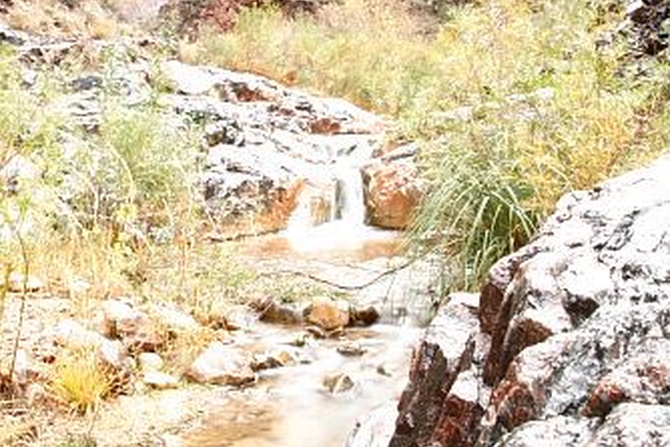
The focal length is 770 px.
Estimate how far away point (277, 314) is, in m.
4.59
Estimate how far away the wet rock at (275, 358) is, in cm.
386.1
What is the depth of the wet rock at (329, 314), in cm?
447.7
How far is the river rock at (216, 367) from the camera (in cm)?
368.8
